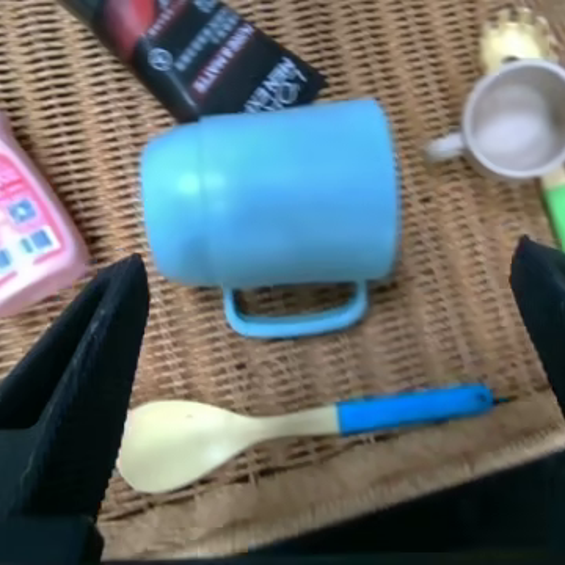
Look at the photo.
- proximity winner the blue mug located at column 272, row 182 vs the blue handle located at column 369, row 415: blue mug
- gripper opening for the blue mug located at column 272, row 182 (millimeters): 98
